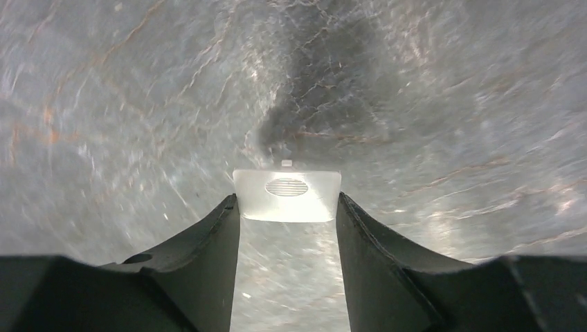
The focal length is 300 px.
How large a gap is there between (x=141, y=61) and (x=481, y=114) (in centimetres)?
17.6

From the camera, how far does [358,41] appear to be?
0.14 m

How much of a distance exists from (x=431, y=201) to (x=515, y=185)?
0.04 meters

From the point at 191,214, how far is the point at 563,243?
237 mm

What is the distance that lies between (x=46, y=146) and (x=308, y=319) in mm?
237

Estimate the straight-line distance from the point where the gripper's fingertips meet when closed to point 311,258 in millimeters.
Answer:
85

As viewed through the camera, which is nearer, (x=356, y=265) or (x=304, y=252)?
(x=356, y=265)

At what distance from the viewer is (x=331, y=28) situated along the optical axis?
5.36 inches

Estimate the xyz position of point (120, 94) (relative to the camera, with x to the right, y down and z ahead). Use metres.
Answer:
(-0.098, -0.041, 0.169)

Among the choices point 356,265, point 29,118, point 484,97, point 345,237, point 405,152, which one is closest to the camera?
point 356,265

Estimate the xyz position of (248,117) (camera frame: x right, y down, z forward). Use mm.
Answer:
(-24, -27, 166)

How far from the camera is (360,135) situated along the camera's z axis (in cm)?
16.2

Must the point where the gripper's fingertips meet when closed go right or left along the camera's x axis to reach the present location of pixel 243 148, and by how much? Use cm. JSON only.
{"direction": "left", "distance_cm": 2.7}

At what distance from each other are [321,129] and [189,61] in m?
0.08

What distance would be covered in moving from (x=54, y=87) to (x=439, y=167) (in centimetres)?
22.5

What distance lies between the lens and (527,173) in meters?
0.16

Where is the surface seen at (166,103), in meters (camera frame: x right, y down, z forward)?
(-0.071, -0.036, 0.168)

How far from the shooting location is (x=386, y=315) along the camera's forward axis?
6.8cm

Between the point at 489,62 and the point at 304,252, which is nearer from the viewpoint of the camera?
the point at 489,62

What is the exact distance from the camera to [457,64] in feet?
0.45

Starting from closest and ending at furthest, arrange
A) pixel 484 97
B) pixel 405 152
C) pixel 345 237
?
1. pixel 345 237
2. pixel 484 97
3. pixel 405 152

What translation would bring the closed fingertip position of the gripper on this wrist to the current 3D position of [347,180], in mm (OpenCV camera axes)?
(34, -9, 28)

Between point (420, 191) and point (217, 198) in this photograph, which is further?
point (217, 198)

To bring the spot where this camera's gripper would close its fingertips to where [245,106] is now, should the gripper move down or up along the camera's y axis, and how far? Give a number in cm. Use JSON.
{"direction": "up", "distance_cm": 5.0}

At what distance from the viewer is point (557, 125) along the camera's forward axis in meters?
0.14

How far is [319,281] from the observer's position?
22.9 cm

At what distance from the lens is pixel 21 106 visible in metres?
0.18
